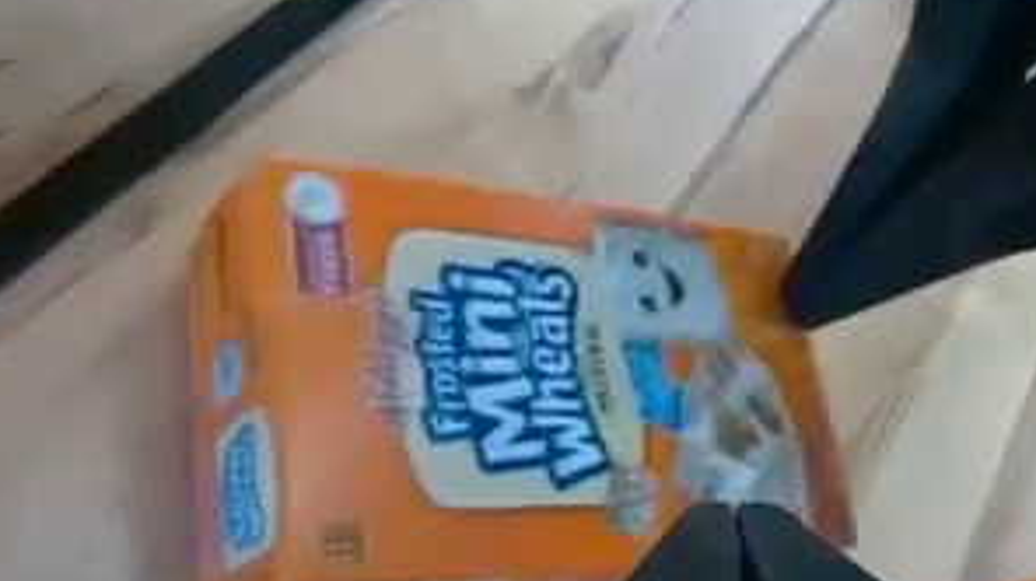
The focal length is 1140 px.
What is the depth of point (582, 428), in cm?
19.9
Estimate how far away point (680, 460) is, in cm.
21.0
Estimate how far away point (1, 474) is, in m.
0.184
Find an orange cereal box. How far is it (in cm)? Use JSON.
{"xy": [505, 369], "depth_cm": 19.4}
